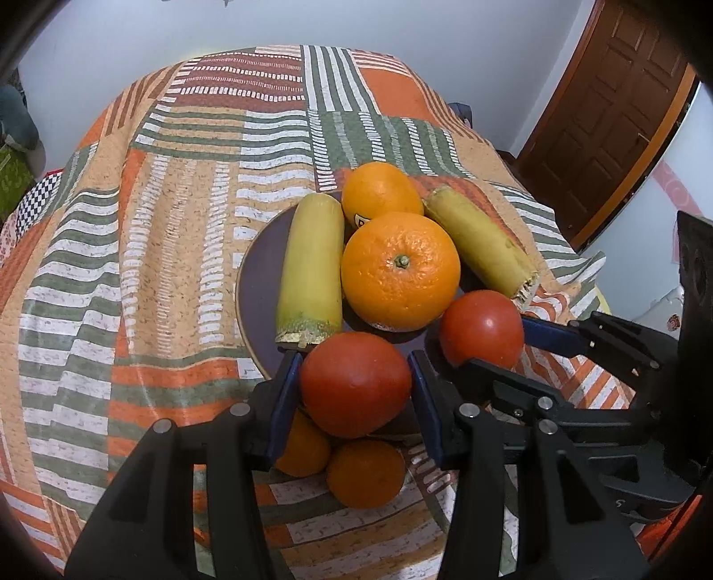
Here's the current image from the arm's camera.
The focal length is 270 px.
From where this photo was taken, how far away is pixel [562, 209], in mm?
1474 mm.
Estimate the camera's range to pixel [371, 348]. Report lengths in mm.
101 mm.
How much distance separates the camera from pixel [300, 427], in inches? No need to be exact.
4 in.
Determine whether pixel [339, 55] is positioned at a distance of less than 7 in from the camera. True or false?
False.
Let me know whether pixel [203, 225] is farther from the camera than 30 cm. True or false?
False.
